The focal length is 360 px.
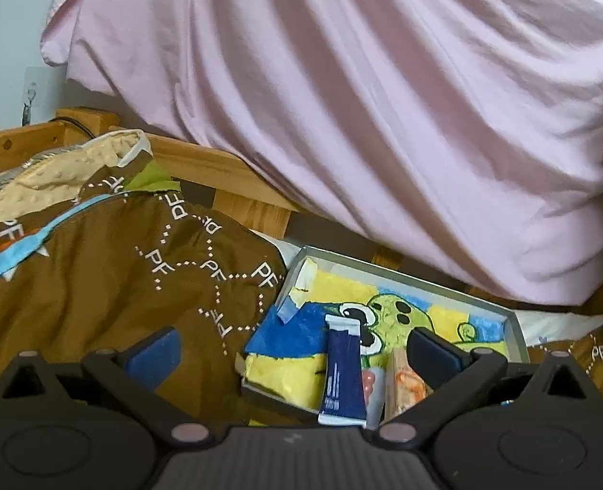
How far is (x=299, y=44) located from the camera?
43.0cm

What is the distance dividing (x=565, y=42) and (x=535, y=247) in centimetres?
38.9

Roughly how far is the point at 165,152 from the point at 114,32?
8.41 inches

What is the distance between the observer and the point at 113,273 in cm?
28.7

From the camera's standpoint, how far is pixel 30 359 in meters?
0.072

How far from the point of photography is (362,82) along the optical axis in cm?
42.7

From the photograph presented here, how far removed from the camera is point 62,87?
516 millimetres

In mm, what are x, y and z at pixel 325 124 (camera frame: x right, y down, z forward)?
(33, -165, 465)

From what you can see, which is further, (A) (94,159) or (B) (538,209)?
(B) (538,209)

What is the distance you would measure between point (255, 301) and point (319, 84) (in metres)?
0.299

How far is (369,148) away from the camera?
463 mm

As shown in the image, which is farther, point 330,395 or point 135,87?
point 135,87

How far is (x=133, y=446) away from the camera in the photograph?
0.169ft

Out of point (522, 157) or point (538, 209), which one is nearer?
point (522, 157)

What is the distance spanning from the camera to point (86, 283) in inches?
10.22

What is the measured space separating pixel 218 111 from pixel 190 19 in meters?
0.163

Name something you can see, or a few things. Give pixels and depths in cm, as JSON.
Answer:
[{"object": "dark blue packet", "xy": [342, 379], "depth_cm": 34.3}, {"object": "brown patterned blanket", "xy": [115, 276], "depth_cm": 28.8}]

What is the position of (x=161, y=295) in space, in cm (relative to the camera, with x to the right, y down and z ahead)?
(-13.9, 5.0, 33.1)
